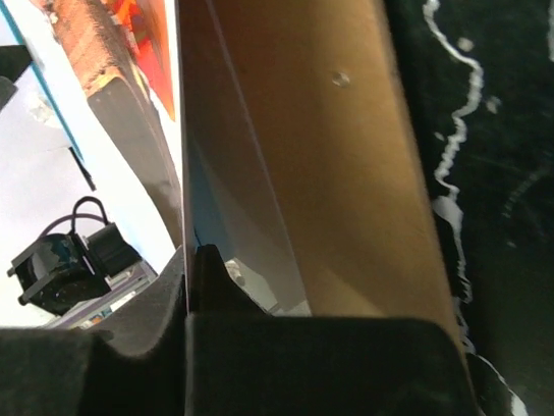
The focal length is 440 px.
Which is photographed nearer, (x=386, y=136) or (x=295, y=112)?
(x=386, y=136)

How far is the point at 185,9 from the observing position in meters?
0.132

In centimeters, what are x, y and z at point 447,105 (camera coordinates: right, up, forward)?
(3.1, 1.9, 8.5)

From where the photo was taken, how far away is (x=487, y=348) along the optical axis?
0.373 feet

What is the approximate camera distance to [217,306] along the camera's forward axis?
0.295 ft

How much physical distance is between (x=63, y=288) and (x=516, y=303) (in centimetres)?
47.2

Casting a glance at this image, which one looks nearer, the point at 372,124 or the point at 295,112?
the point at 372,124

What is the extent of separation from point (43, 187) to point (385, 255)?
30.24 inches

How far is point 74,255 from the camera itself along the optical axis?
479 millimetres

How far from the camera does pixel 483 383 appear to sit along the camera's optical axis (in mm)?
123

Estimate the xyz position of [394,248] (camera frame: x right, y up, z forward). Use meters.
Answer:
(0.028, -0.010, 0.113)

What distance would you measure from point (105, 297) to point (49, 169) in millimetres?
343

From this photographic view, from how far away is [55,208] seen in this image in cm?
76.9

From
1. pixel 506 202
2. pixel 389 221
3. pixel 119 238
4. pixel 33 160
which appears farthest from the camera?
pixel 33 160

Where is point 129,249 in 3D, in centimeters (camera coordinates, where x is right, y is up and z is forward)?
(-17.6, -4.9, 51.1)

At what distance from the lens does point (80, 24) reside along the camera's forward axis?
0.178m

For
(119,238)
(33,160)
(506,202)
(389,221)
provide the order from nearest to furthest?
(506,202), (389,221), (119,238), (33,160)

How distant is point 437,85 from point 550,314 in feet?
0.162

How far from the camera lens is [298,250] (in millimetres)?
161

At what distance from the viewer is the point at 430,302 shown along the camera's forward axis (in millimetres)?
114

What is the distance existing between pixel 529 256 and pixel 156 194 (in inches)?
5.95

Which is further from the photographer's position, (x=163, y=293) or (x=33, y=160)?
(x=33, y=160)

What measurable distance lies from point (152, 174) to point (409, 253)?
0.412ft
